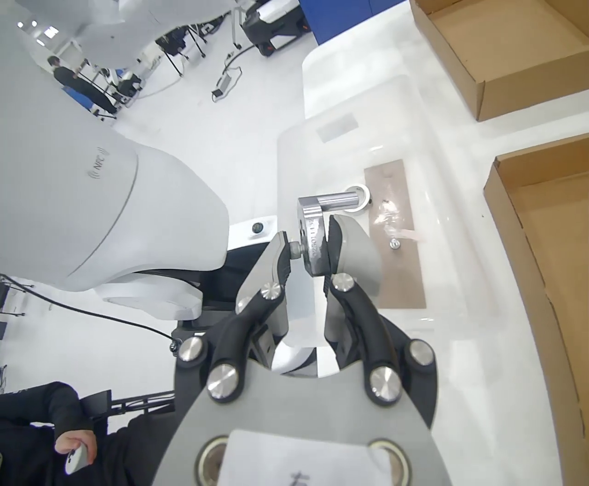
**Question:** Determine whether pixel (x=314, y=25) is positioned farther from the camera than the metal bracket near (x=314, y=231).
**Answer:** yes

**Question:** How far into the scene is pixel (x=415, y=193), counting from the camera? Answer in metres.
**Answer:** 0.307

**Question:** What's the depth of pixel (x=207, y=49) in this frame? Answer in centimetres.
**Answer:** 272.4

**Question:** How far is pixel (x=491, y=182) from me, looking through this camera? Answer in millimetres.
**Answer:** 233

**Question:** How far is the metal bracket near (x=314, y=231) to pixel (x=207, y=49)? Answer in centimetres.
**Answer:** 376.9

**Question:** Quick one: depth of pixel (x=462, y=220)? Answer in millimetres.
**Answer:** 269

